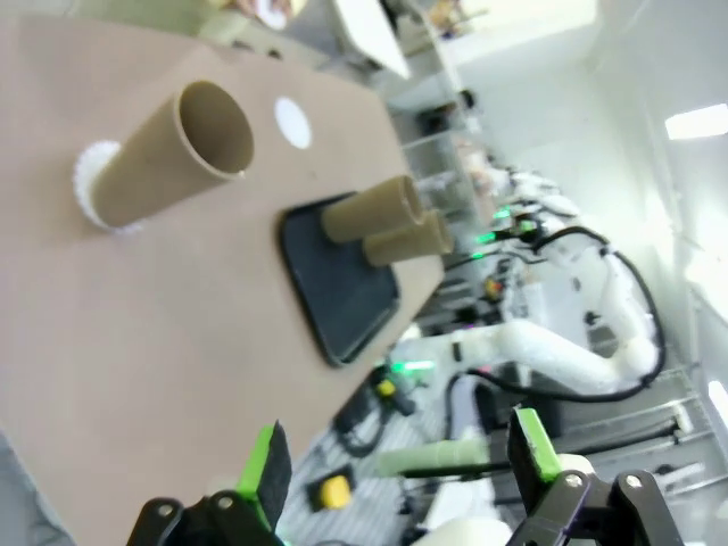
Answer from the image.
As for point (419,207) and point (610,223), the farther away is point (610,223).
For the coasters seen at (292,124) versus point (18,341), the deeper object is the coasters seen at (292,124).
The distance between the lens and point (117,166) is 298 mm.
Out of point (526,363) and point (105,92), closest to the camera is point (105,92).
